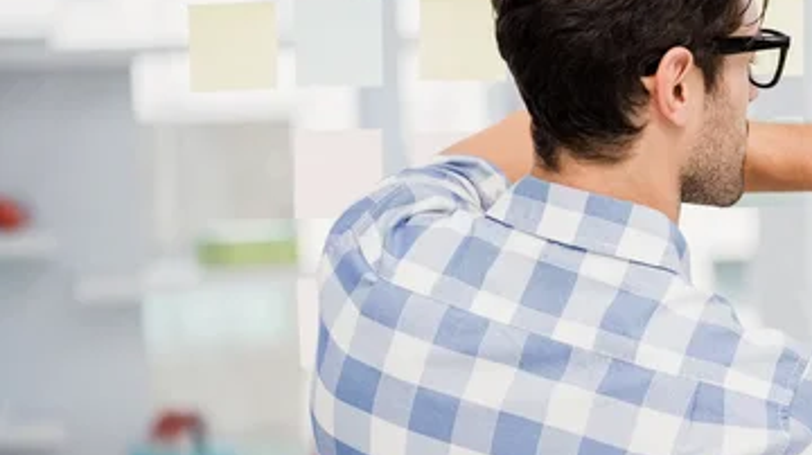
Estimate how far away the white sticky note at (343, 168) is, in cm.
271.8
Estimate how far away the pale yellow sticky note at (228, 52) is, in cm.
271.4
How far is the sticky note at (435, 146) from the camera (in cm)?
274.6
